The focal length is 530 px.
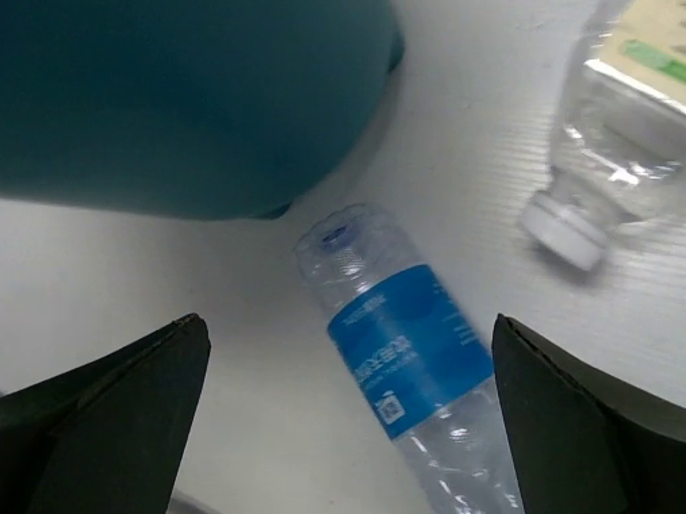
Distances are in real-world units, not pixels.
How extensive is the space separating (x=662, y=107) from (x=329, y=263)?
15.8 cm

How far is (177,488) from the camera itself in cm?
36.5

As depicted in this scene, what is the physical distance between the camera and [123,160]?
202 mm

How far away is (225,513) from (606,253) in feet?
0.93

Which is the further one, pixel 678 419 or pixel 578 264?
pixel 578 264

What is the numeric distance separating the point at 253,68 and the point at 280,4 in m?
0.02

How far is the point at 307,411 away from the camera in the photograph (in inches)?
12.81

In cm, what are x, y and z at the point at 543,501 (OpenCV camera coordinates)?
(4.1, 5.0, 10.4)

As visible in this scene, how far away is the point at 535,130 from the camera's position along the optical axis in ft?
0.91

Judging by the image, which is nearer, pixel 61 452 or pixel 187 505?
pixel 61 452

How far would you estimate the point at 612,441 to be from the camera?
0.242ft

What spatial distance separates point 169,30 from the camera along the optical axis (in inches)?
6.38

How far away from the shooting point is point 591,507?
0.08 m

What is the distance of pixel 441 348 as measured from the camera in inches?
9.41

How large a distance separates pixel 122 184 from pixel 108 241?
210 millimetres

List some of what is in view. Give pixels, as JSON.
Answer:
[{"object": "clear blue-label bottle", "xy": [406, 348]}]

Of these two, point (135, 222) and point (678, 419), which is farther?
point (135, 222)

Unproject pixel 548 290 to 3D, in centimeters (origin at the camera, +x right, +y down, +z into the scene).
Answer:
(10.7, 1.7, 26.9)
